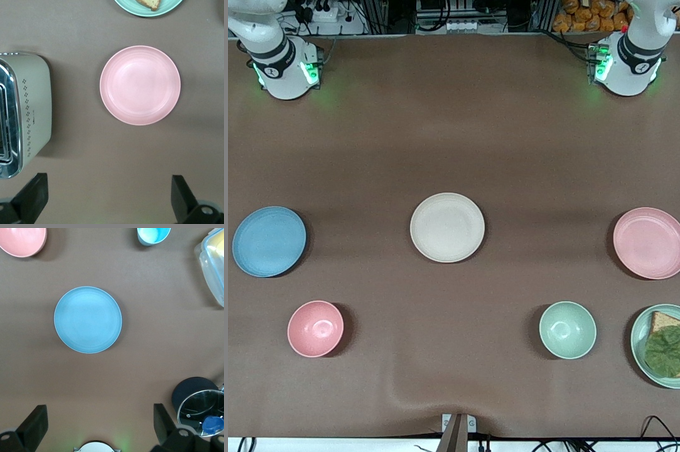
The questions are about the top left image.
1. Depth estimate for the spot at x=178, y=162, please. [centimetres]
58.8 centimetres.
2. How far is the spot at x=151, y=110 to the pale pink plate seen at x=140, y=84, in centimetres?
7.4 centimetres.
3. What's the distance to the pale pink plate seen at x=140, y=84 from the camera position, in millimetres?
536 millimetres.
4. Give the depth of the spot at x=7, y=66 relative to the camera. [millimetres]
379 millimetres.
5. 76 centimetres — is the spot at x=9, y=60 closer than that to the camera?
Yes.
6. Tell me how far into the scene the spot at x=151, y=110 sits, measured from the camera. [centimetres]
54.8 centimetres.
